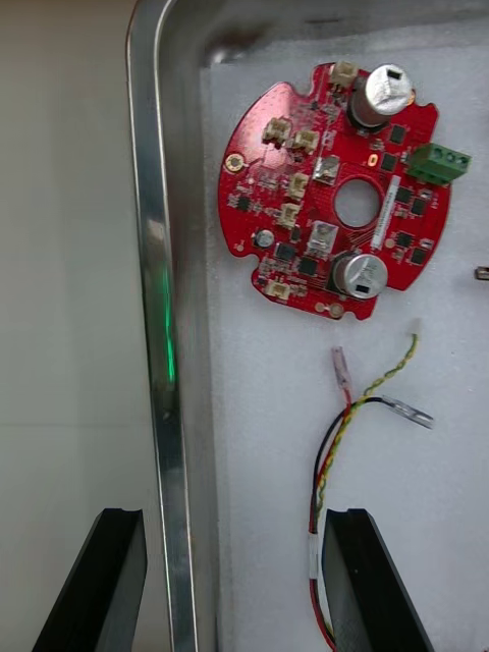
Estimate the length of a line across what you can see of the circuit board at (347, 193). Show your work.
Physical span ≈ 9.0 cm
Endpoints: (224, 157), (444, 223)
Span in the image = √((444 - 224)² + (223 - 157)²) = 230 px
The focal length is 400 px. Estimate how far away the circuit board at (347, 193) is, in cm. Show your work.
Distance = focal length × physical span / span in the image = 400 × 9.0 / 230 = 15.7 cm
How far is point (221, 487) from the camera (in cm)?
18.3
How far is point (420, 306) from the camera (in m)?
0.166
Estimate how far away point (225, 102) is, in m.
0.155
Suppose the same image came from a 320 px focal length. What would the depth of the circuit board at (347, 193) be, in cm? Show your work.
Distance = focal length × physical span / span in the image = 320 × 9.0 / 230 = 12.5 cm
